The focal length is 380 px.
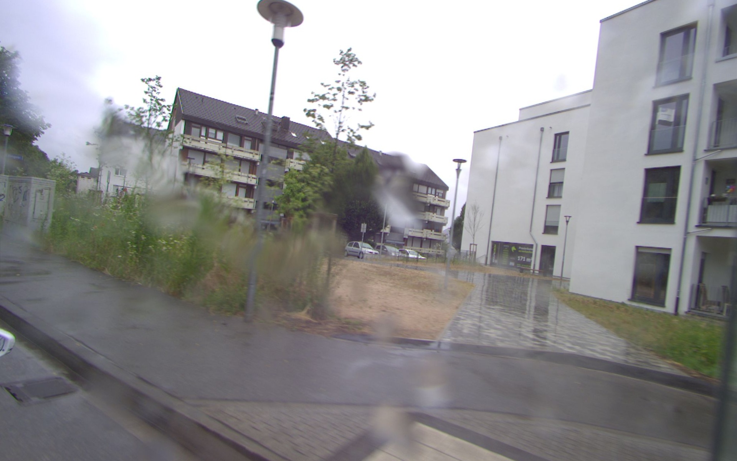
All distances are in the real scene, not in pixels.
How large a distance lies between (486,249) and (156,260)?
111ft

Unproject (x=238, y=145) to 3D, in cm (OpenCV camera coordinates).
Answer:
(-1535, -1062, 4412)

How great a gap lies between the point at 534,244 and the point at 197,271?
31.4m

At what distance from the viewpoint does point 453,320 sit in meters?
7.97

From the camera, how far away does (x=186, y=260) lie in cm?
633

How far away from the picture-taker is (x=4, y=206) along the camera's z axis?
1224cm

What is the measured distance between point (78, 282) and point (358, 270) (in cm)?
1182

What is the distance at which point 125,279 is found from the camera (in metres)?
6.78

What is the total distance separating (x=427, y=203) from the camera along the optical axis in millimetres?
60943

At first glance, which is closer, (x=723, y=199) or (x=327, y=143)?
(x=327, y=143)

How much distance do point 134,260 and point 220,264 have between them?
2.07 meters

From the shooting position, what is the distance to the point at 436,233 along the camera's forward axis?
61888 mm

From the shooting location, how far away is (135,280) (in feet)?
23.1

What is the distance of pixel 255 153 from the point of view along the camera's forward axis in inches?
1739

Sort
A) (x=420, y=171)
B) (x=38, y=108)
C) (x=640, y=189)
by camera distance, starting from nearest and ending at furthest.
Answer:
(x=640, y=189)
(x=38, y=108)
(x=420, y=171)

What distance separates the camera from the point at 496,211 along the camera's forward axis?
36.7 meters

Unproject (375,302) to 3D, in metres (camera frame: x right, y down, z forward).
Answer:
(0.13, 1.40, 8.91)

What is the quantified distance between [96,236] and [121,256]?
1834 millimetres

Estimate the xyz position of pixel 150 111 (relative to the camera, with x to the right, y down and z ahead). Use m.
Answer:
(-7.19, -4.06, 12.41)

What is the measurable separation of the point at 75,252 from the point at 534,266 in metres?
31.9

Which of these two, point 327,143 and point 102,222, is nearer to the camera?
point 327,143

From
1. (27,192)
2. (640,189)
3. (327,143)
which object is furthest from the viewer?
(640,189)

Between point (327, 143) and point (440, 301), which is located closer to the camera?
point (327, 143)
